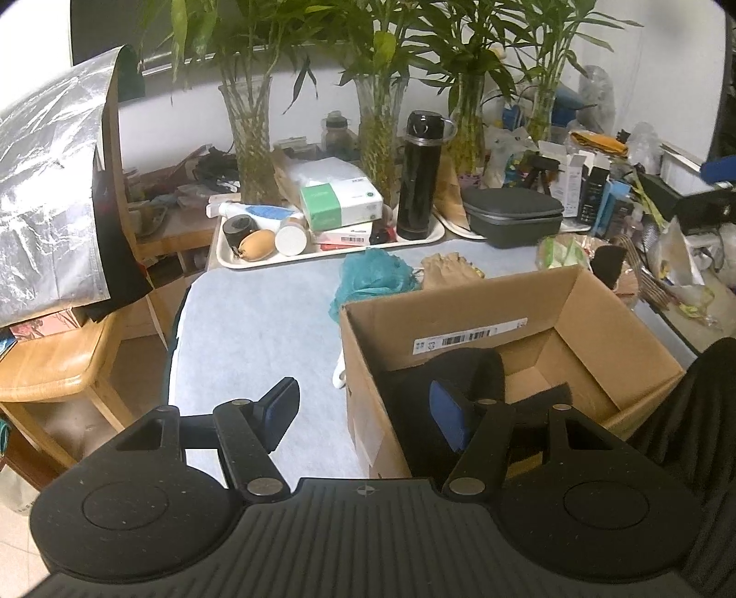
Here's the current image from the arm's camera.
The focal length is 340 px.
Which of the open cardboard box seen at column 594, row 318 and point column 632, row 154 is the camera farther from? -> point column 632, row 154
What distance separates the light blue table mat seen at column 258, row 322 from the camera? [inches] -> 18.0in
distance the open cardboard box seen at column 594, row 318 and the white tray seen at column 239, row 262
[inches] -> 20.7in
The tan cloth glove seen at column 446, row 269 or the grey zip case seen at column 513, row 216: which one is farther away from the camera? -> the grey zip case
